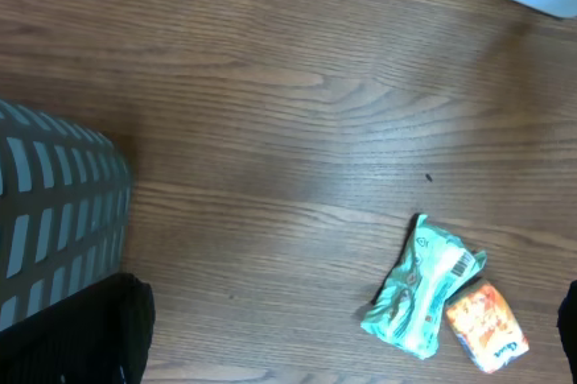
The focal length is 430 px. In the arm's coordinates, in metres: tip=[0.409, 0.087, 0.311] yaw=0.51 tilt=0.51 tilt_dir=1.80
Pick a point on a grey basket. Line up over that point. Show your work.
Grey basket: at (40, 240)
Spot straight below the gripper: (301, 192)
Gap right in the image ≈ -0.133 m
Gap up in the image ≈ -0.010 m
Image right, in the arm's axes = (cos(yaw), sin(yaw)) = (cos(0.51), sin(0.51)) = (0.873, 0.488)
Image up, in the arm's axes = (-sin(yaw), cos(yaw)) = (-0.488, 0.873)
Move = gap right * image right + gap up * image up = -0.133 * (0.873, 0.488) + (-0.010) * (-0.488, 0.873) = (-0.111, -0.074) m
Goal = tip + move = (0.409, 0.087) + (-0.111, -0.074) = (0.298, 0.013) m
Distance to move = sqrt((-0.111)^2 + (-0.074)^2) = 0.133 m
Lined up to begin with (within 0.02 m)? 0.133 >= 0.02, so no
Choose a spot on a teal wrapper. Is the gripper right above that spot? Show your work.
Teal wrapper: at (439, 264)
Spot straight below the gripper: (301, 192)
Gap right in the image ≈ 0.125 m
Gap up in the image ≈ -0.064 m
Image right, in the arm's axes = (cos(yaw), sin(yaw)) = (cos(0.51), sin(0.51)) = (0.873, 0.488)
Image up, in the arm's axes = (-sin(yaw), cos(yaw)) = (-0.488, 0.873)
Move = gap right * image right + gap up * image up = 0.125 * (0.873, 0.488) + (-0.064) * (-0.488, 0.873) = (0.140, 0.005) m
Goal = tip + move = (0.409, 0.087) + (0.140, 0.005) = (0.549, 0.092) m
Distance to move = sqrt(0.140^2 + 0.005^2) = 0.140 m
Lined up (within 0.02 m)? 0.140 >= 0.02, so no
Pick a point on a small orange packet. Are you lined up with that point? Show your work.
Small orange packet: at (479, 317)
Spot straight below the gripper: (301, 192)
Gap right in the image ≈ 0.167 m
Gap up in the image ≈ -0.116 m
Image right, in the arm's axes = (cos(yaw), sin(yaw)) = (cos(0.51), sin(0.51)) = (0.873, 0.488)
Image up, in the arm's axes = (-sin(yaw), cos(yaw)) = (-0.488, 0.873)
Move = gap right * image right + gap up * image up = 0.167 * (0.873, 0.488) + (-0.116) * (-0.488, 0.873) = (0.202, -0.020) m
Goal = tip + move = (0.409, 0.087) + (0.202, -0.020) = (0.611, 0.067) m
Distance to move = sqrt(0.202^2 + (-0.020)^2) = 0.203 m
Lined up (within 0.02 m)? 0.203 >= 0.02, so no
